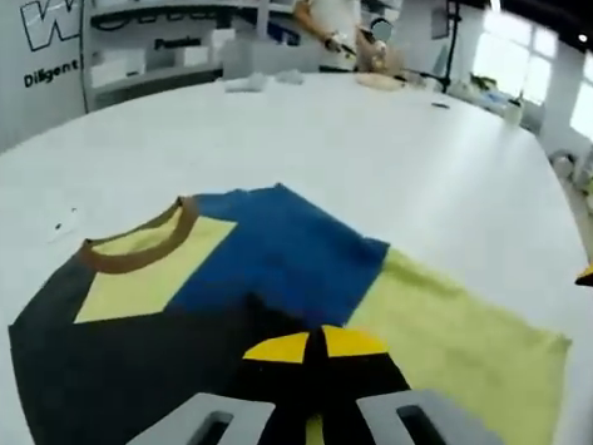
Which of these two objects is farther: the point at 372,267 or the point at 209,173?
the point at 209,173

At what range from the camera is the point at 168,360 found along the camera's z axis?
0.465ft

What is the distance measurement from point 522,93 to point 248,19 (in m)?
4.700

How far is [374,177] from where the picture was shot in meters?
0.361

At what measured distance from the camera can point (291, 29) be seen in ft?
8.776

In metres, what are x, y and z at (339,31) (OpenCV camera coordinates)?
(0.233, -1.089, 1.231)

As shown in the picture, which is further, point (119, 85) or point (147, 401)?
point (119, 85)

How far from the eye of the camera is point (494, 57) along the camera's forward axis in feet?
10.456

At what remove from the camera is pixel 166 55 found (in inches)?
76.19

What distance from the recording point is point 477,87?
2512 mm

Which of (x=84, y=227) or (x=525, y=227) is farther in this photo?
(x=525, y=227)

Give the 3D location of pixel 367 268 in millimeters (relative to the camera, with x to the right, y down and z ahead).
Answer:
(60, 40, 219)

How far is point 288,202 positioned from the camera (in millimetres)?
281

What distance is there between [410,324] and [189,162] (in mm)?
340

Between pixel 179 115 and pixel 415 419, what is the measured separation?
2.081 feet

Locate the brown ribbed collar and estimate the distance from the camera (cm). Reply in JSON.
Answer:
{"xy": [142, 243], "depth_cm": 21.7}

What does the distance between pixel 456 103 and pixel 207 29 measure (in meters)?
2.413

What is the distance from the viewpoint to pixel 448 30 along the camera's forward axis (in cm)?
115.3
